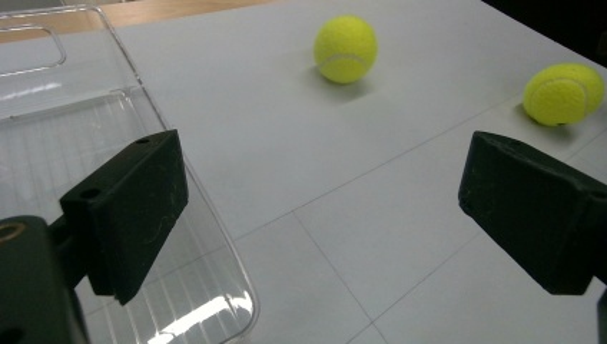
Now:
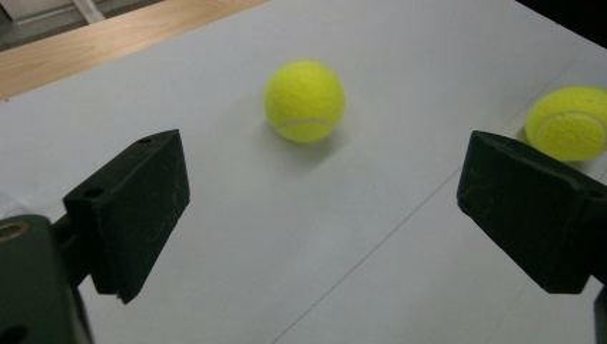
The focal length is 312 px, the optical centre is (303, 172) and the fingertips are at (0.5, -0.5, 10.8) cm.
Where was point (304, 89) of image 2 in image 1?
[349, 30]
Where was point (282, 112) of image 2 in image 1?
[329, 47]
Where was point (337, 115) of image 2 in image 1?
[371, 57]
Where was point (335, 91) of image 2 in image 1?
[372, 37]
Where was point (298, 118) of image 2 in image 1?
[341, 52]
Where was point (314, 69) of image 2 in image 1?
[357, 19]
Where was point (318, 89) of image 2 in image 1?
[360, 32]
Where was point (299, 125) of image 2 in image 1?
[342, 59]
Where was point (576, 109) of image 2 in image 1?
[563, 76]
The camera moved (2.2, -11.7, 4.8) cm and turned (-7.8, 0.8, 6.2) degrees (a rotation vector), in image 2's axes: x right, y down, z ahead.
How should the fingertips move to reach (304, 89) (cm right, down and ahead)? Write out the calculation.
Match in image 1: (349, 30)
Lens distortion: small
Corrected for the turn = (349, 30) rotated by (7.8, -0.8, -6.2) degrees = (329, -29)
Shift in y = -29 - 89 = -118 px
Pixels from centre = -29 - 172 = -201 px
Depth = (focal length * move down - pixels from centre * move ahead) / shift = (312 * (-11.7) - (-201) * 4.8) / (-118) = (-3650.4 - (-964.8)) / (-118) = -2685.6 / (-118) = 22.8 cm
Right of the camera = (x - centre x) * depth / focal length = (304 - 303) * 22.8 / 312 = 0.1 cm
Down from the camera = (y - centre y) * depth / focal length = (89 - 172) * 22.8 / 312 = -6.1 cm
Offset = (right, down, depth) - fingertips = (0.1, -6.1, 22.8) - (0.5, -0.5, 10.8) = (-0.4, -5.6, 12.0) cm
Between the fingers? no
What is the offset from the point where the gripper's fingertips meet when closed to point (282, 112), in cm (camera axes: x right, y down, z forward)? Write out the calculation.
Match in image 1: (329, 47)
Lens distortion: small
Corrected for the turn = (329, 47) rotated by (7.8, -0.8, -6.2) degrees = (309, -7)
Shift in y = -7 - 112 = -119 px
Pixels from centre = -7 - 172 = -179 px
Depth = (focal length * move down - pixels from centre * move ahead) / shift = (312 * (-11.7) - (-179) * 4.8) / (-119) = (-3650.4 - (-859.2)) / (-119) = -2791.2 / (-119) = 23.5 cm
Right of the camera = (x - centre x) * depth / focal length = (282 - 303) * 23.5 / 312 = -1.6 cm
Down from the camera = (y - centre y) * depth / focal length = (112 - 172) * 23.5 / 312 = -4.5 cm
Offset = (right, down, depth) - fingertips = (-1.6, -4.5, 23.5) - (0.5, -0.5, 10.8) = (-2.1, -4.0, 12.7) cm
Between the fingers? no
